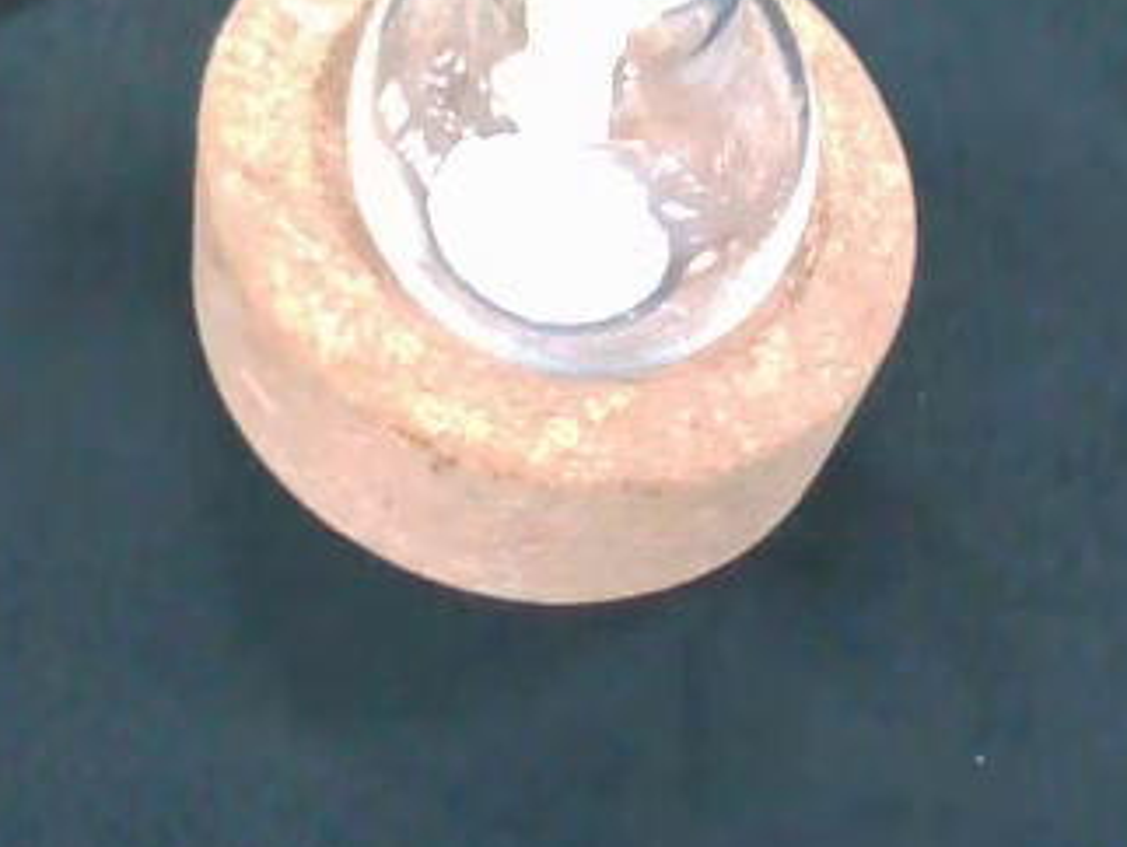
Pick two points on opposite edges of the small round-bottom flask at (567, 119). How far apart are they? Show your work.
True size ≈ 4.9 cm
Opposite edges: (351, 119), (813, 119)
Size in pixels = 813 - 351 = 462 px
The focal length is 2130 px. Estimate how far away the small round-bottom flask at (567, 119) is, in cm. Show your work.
Distance = focal length · true size / size in pixels = 2130 · 4.9 / 462 = 22.6 cm
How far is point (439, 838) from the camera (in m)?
0.228
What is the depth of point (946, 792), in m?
0.248
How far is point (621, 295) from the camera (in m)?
0.224
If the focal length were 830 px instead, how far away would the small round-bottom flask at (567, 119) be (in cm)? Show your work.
Distance = focal length · true size / size in pixels = 830 · 4.9 / 462 = 8.8 cm
